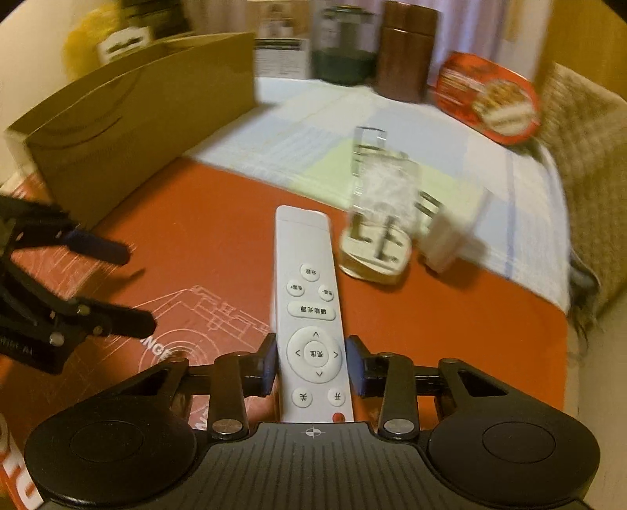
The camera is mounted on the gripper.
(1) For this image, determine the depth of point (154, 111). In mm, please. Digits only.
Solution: 257
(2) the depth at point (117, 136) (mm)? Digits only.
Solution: 231
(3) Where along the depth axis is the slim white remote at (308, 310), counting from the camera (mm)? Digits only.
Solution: 154
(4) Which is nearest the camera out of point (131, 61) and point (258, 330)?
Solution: point (258, 330)
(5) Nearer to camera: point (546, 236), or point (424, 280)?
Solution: point (424, 280)
